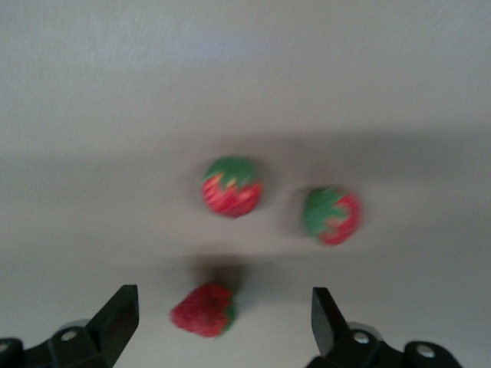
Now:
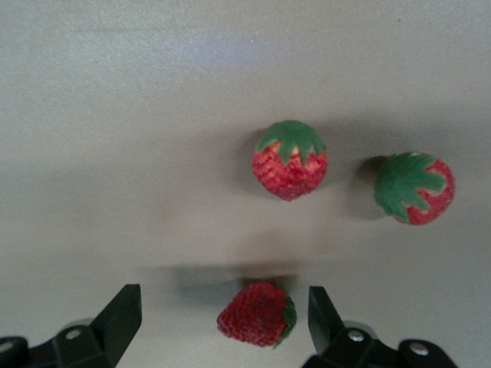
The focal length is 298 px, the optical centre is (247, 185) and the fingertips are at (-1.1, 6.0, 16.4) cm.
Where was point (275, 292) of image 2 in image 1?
[220, 292]
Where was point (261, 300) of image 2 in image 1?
[207, 299]
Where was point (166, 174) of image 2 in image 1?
[136, 188]
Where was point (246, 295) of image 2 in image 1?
[195, 294]
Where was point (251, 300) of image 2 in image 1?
[199, 298]
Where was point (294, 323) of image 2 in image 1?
[234, 318]
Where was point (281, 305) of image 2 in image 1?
[224, 303]
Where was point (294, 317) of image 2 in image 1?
[234, 314]
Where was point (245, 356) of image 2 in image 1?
[195, 343]
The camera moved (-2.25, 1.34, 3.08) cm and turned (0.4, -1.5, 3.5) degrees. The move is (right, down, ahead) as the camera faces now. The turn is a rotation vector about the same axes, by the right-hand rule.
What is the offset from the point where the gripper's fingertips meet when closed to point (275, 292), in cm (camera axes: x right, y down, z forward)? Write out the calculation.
In image 1: (220, 292)
Lens distortion: small
With the camera's turn undone = (220, 292) rotated by (-0.4, 1.5, -3.5) degrees = (234, 295)
Shift in x = 234 − 275 = -41 px
Pixels from centre = 234 − 247 = -13 px
Depth = (focal length × move right − pixels from centre × move ahead) ÷ shift = (298 × (-2.25) − (-13) × 3.08) ÷ (-41) = (-670.5 − (-40.04)) ÷ (-41) = -630.46 ÷ (-41) = 15.4 cm
Right of the camera = (x − centre x) × depth ÷ focal length = (275 − 247) × 15.4 ÷ 298 = 1.4 cm
Down from the camera = (y − centre y) × depth ÷ focal length = (292 − 185) × 15.4 ÷ 298 = 5.5 cm
Offset = (right, down, depth) − fingertips = (1.4, 5.5, 15.4) − (-1.1, 6.0, 16.4) = (2.5, -0.5, -1.0) cm
Is that point where the fingertips would close? maybe
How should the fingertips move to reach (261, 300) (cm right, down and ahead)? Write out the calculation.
In image 1: (207, 299)
Lens distortion: small
With the camera's turn undone = (207, 299) rotated by (-0.4, 1.5, -3.5) degrees = (222, 303)
Shift in x = 222 − 261 = -39 px
Pixels from centre = 222 − 247 = -25 px
Depth = (focal length × move right − pixels from centre × move ahead) ÷ shift = (298 × (-2.25) − (-25) × 3.08) ÷ (-39) = (-670.5 − (-77)) ÷ (-39) = -593.5 ÷ (-39) = 15.2 cm
Right of the camera = (x − centre x) × depth ÷ focal length = (261 − 247) × 15.2 ÷ 298 = 0.7 cm
Down from the camera = (y − centre y) × depth ÷ focal length = (300 − 185) × 15.2 ÷ 298 = 5.9 cm
Offset = (right, down, depth) − fingertips = (0.7, 5.9, 15.2) − (-1.1, 6.0, 16.4) = (1.8, -0.1, -1.2) cm
Is that point where the fingertips would close? yes
